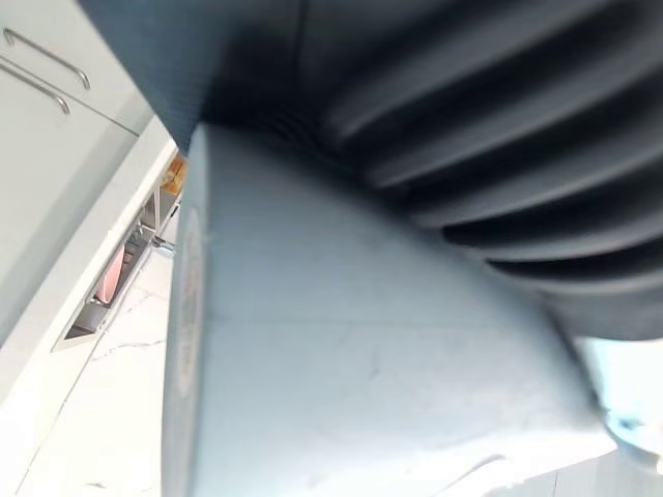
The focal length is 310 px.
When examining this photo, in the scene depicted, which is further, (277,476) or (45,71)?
(45,71)

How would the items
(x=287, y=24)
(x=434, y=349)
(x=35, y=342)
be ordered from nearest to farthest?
1. (x=287, y=24)
2. (x=434, y=349)
3. (x=35, y=342)

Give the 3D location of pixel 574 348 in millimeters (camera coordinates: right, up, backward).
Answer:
(61, -23, -82)

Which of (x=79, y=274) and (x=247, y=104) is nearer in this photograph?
(x=247, y=104)

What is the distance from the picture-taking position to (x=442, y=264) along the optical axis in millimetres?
74

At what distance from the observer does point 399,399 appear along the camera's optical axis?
0.06m

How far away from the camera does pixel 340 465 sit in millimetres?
57

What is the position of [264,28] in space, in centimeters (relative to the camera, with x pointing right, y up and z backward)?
(-1.1, 3.3, -4.5)

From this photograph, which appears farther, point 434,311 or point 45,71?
point 45,71

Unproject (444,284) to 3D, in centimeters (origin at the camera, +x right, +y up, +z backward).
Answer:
(2.4, -0.6, -7.3)

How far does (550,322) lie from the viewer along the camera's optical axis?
8.1 cm

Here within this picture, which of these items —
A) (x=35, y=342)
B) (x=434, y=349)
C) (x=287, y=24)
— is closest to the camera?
(x=287, y=24)

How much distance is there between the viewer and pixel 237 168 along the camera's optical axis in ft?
0.20

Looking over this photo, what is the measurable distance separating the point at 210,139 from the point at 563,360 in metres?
0.10

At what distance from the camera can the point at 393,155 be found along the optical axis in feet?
0.21

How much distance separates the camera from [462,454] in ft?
0.22

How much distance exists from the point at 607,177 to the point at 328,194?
0.05m

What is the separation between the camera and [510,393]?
0.07m

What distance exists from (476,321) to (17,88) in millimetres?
689

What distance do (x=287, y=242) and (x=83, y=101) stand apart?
24.20 inches

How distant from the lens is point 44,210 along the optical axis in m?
0.45

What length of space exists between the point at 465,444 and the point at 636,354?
0.04 metres

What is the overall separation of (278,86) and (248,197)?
2.0 cm
